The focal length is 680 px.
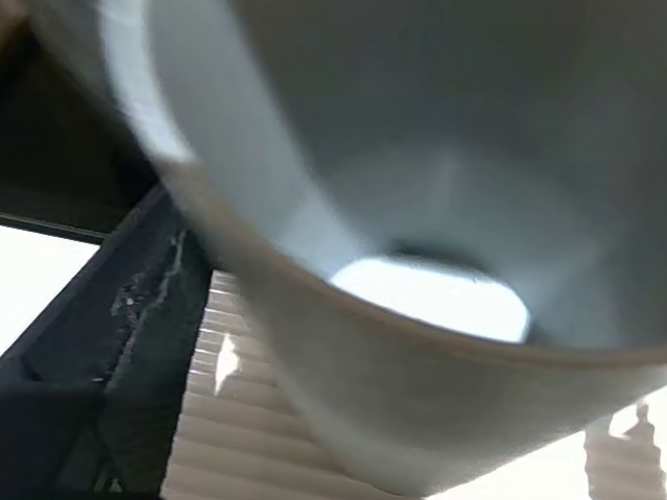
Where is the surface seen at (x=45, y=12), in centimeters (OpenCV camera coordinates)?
(-5.6, -4.7, 13.7)

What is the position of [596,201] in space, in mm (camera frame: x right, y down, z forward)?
(47, -8, 115)

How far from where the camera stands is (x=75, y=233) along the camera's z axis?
178mm

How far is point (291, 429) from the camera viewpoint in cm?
15.3

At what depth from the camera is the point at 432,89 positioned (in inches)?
4.66

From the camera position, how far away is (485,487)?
145mm

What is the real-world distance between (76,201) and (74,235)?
10 mm

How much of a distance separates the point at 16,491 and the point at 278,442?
0.296ft

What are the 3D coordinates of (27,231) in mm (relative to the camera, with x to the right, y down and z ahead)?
(-76, -5, 178)

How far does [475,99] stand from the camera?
0.12 metres

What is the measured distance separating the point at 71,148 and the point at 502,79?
0.414ft

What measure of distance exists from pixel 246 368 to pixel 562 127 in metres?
0.09

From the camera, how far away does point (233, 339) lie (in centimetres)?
16.4

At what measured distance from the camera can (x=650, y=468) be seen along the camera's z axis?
0.481 ft

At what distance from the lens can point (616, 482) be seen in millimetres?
145

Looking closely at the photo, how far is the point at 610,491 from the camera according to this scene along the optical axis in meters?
0.14

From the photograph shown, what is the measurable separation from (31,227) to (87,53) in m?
0.06

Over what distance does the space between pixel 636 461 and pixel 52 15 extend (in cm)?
15.4
